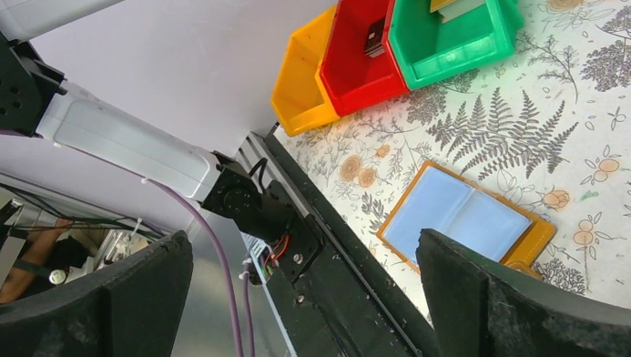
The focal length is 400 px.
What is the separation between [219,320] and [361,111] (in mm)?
399

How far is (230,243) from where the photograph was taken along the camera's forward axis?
0.710 m

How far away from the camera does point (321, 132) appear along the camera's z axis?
2.080ft

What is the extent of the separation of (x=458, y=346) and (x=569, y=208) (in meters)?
0.263

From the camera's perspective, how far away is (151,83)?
720 mm

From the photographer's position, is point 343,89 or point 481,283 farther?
point 343,89

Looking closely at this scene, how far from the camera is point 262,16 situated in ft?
2.433

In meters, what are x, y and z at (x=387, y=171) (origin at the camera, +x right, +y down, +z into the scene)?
(0.088, -0.008, 0.486)

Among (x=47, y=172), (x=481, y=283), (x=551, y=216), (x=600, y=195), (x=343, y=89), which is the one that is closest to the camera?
(x=481, y=283)

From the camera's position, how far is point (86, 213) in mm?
784

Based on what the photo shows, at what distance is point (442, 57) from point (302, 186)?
0.918 ft

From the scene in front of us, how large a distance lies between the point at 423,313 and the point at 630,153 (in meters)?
0.212

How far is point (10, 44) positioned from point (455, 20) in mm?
485

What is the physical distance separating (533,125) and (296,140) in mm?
393

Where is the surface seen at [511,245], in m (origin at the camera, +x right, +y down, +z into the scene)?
(0.160, 0.055, 0.322)

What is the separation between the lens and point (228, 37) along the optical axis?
735 mm

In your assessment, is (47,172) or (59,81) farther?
(47,172)

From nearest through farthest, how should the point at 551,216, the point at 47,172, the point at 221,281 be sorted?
the point at 551,216 < the point at 221,281 < the point at 47,172

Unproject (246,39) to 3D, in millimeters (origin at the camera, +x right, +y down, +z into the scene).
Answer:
(-132, -263, 750)

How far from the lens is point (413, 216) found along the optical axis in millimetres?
415

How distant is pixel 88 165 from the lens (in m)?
0.749

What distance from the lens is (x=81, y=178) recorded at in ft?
2.485

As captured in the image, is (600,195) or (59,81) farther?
(59,81)
